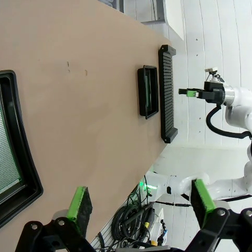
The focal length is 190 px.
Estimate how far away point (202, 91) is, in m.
0.709
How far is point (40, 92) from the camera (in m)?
0.275
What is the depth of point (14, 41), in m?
0.212
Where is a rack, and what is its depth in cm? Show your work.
Position in the image: (166, 95)
Endpoints: (166, 44), (169, 143)
Apparent size = √((169 - 166)² + (143 - 44)²) = 99 px
Actual size ≈ 47.5 cm
Distance = focal length × actual size / apparent size = 190 × 47.5 / 99 = 91.2 cm
